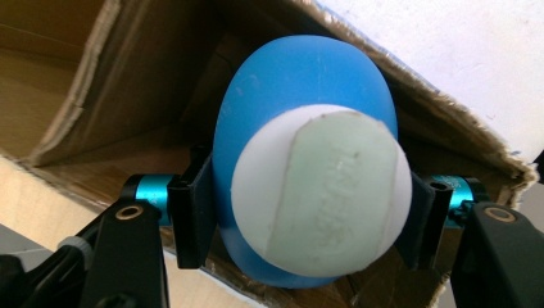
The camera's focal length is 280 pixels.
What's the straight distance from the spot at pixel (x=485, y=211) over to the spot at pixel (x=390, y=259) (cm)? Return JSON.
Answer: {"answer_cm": 7.9}
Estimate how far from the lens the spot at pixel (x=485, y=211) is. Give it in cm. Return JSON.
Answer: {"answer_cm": 6.9}
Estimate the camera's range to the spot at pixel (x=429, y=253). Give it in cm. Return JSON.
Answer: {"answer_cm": 8.1}
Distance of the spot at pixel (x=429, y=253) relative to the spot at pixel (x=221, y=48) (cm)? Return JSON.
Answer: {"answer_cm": 22.2}
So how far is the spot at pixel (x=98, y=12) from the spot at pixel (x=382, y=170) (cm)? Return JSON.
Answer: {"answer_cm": 26.2}
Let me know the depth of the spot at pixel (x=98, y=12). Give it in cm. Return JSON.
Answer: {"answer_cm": 22.5}
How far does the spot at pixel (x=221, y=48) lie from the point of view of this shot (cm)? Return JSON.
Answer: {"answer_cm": 24.3}
